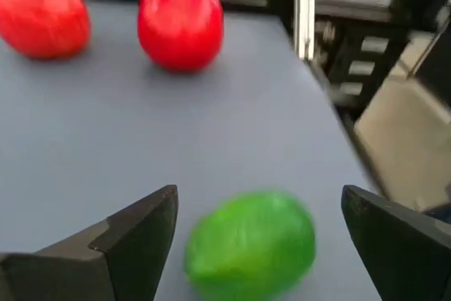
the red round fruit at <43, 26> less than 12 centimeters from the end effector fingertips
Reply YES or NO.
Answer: NO
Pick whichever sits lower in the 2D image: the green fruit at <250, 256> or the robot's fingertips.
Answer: the green fruit at <250, 256>
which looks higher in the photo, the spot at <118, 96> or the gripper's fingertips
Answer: the spot at <118, 96>
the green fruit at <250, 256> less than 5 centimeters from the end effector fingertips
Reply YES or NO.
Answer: YES
